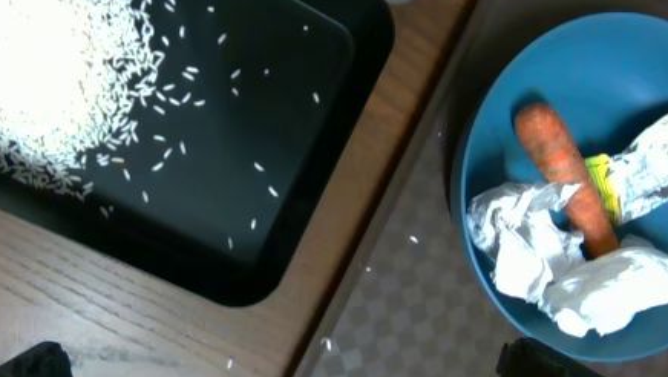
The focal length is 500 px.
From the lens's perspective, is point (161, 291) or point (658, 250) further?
point (658, 250)

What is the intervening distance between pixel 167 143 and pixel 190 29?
6.7cm

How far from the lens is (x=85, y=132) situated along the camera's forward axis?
269 mm

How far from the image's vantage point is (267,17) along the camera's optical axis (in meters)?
0.295

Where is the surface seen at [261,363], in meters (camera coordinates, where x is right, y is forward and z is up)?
(-0.046, 0.304, -0.109)

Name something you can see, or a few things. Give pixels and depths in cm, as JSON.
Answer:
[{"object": "black tray", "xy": [294, 98], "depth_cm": 30.2}, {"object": "sausage", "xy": [558, 169], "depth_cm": 32.1}]

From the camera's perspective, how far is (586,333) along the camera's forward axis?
11.71 inches

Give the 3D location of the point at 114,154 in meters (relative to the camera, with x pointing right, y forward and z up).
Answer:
(-0.127, 0.274, 0.020)

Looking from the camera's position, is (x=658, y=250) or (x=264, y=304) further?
(x=658, y=250)

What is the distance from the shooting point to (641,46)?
0.320 meters

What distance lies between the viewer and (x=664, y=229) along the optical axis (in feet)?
1.177

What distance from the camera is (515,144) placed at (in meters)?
0.336

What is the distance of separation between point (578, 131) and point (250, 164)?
0.221 m

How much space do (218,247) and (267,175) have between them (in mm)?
52

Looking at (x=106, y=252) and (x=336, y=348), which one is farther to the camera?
(x=336, y=348)

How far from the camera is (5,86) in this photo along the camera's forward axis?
0.257 m

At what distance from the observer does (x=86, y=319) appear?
0.905 ft

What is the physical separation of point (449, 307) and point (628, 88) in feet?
0.605
